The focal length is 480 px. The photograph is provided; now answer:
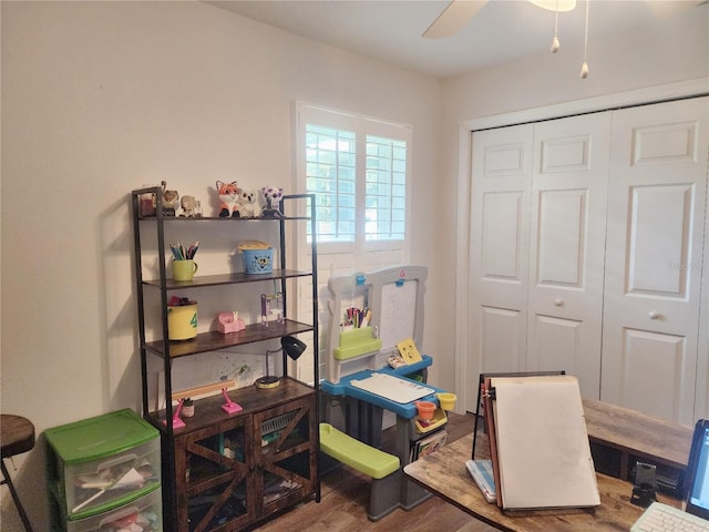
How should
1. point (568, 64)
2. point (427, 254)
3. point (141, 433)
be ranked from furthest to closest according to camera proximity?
point (427, 254)
point (568, 64)
point (141, 433)

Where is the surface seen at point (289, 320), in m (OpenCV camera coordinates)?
(-0.35, 0.29, 2.55)

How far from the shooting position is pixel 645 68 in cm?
255

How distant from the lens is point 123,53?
2037mm

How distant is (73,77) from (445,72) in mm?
2298

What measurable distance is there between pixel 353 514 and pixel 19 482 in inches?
57.4

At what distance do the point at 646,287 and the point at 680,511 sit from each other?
170 centimetres

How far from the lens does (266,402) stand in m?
2.26

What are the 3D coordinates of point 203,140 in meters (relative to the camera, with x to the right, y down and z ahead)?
(-0.73, -0.61, 2.30)

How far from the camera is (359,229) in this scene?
2.98 meters

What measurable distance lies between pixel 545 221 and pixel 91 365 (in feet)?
8.67

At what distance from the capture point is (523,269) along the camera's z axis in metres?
3.16

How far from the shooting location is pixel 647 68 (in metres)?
2.54

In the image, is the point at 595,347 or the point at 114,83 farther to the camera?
the point at 595,347

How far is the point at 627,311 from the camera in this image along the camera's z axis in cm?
272

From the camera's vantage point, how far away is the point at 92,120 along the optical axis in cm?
198

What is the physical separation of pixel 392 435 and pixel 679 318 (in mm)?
1843

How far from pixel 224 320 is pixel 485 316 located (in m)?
1.91

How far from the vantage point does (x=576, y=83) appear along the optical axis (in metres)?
2.80

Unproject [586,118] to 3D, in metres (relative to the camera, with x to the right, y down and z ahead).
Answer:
(1.37, -0.87, 2.81)

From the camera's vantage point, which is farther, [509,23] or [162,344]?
[509,23]

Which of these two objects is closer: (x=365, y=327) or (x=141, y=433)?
(x=141, y=433)

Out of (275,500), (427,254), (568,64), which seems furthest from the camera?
(427,254)
